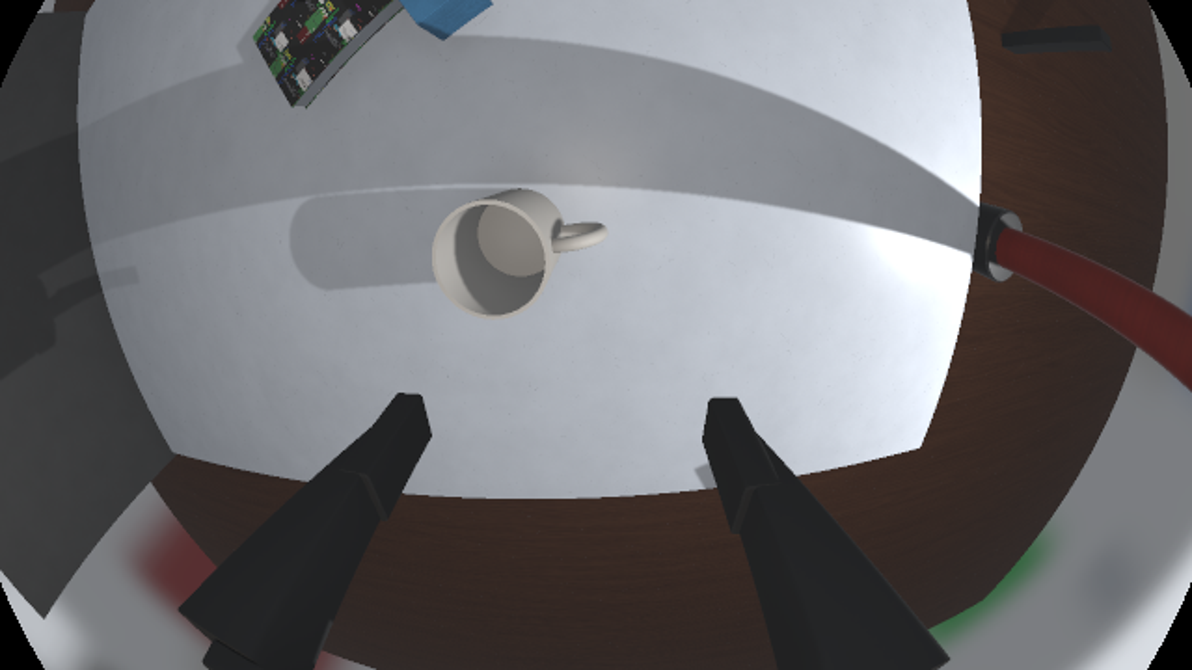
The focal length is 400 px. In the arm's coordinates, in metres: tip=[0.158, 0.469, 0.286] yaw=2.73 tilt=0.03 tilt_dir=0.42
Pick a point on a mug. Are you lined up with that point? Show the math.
Mug: at (503, 252)
Spot straight below the gripper: (594, 238)
Gap right in the picture ≈ -0.078 m
Gap up in the picture ≈ -0.010 m
Picture right, in the arm's axes = (cos(yaw), sin(yaw)) = (cos(2.73), sin(2.73)) = (-0.916, 0.400)
Picture up, in the arm's axes = (-sin(yaw), cos(yaw)) = (-0.400, -0.916)
Move = gap right * picture right + gap up * picture up = -0.078 * (-0.916, 0.400) + (-0.010) * (-0.400, -0.916) = (0.075, -0.022) m
Target = tip + move = (0.158, 0.469) + (0.075, -0.022) = (0.233, 0.447) m
Distance to move = sqrt(0.075^2 + (-0.022)^2) = 0.078 m
Lined up (within 0.02 m)? 0.078 >= 0.02, so no
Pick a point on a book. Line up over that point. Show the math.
Book: at (317, 41)
Spot straight below the gripper: (594, 238)
Gap right in the picture ≈ -0.251 m
Gap up in the picture ≈ 0.211 m
Picture right, in the arm's axes = (cos(yaw), sin(yaw)) = (cos(2.73), sin(2.73)) = (-0.916, 0.400)
Picture up, in the arm's axes = (-sin(yaw), cos(yaw)) = (-0.400, -0.916)
Move = gap right * picture right + gap up * picture up = -0.251 * (-0.916, 0.400) + 0.211 * (-0.400, -0.916) = (0.146, -0.294) m
Target = tip + move = (0.158, 0.469) + (0.146, -0.294) = (0.304, 0.175) m
Distance to move = sqrt(0.146^2 + (-0.294)^2) = 0.328 m
Lined up already (within 0.02 m)? 0.328 >= 0.02, so no
